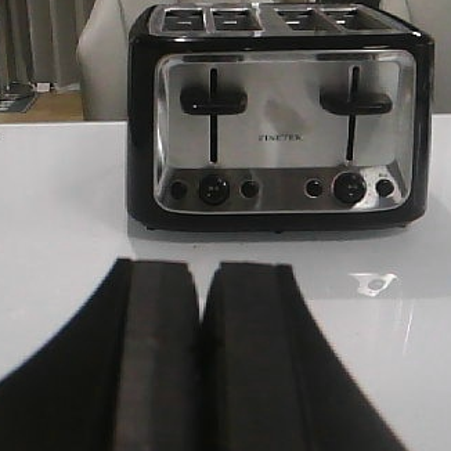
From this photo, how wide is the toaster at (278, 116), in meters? I'd say 0.253 meters.
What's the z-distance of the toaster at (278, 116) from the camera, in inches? About 22.2 inches.
